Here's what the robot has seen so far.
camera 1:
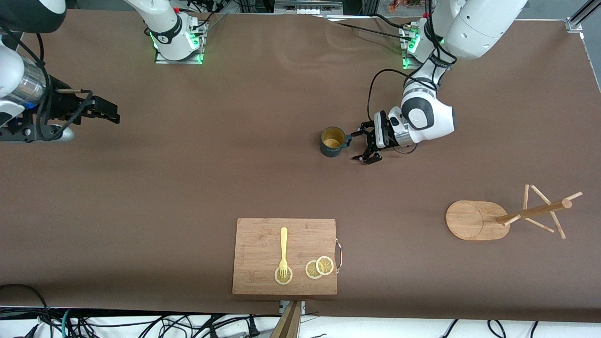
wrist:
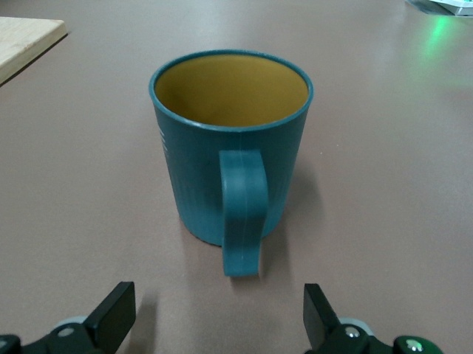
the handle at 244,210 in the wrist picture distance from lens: 0.115 m.
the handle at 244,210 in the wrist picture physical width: 0.017 m.
